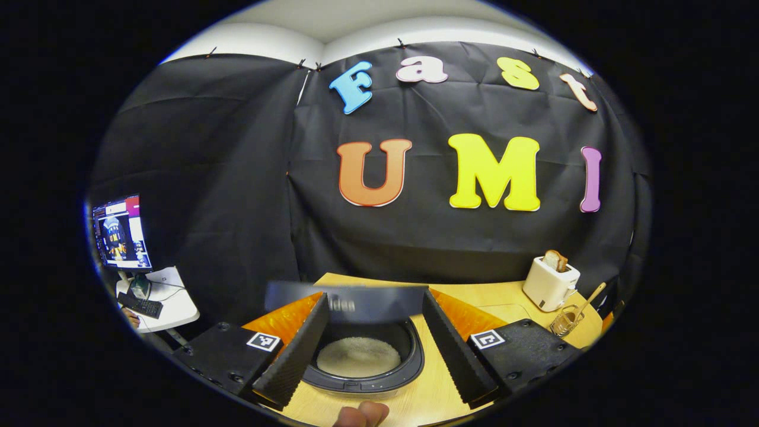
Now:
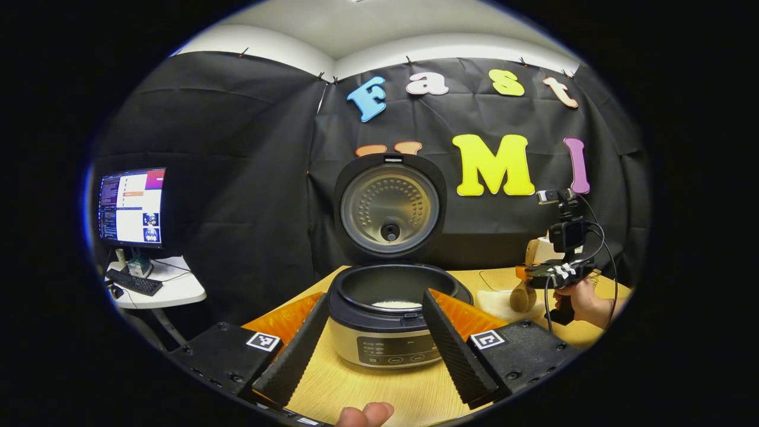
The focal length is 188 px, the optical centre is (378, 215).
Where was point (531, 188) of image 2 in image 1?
[535, 203]
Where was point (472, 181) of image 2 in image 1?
[469, 191]
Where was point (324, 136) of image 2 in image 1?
[304, 131]
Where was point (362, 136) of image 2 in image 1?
[345, 131]
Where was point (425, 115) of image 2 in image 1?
[417, 107]
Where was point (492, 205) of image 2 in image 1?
[489, 220]
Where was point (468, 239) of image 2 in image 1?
[458, 256]
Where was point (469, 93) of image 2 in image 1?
[473, 83]
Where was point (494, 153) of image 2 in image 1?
[498, 158]
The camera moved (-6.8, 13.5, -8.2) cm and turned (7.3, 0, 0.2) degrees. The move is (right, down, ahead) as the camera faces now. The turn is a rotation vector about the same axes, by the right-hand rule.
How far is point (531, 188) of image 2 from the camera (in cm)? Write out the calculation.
Match in image 1: (535, 203)
Lens distortion: too large to triangulate
Estimated depth ≈ 55.8 cm
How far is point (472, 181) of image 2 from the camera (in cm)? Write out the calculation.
Match in image 1: (469, 191)
Lens distortion: too large to triangulate
Estimated depth ≈ 67.1 cm
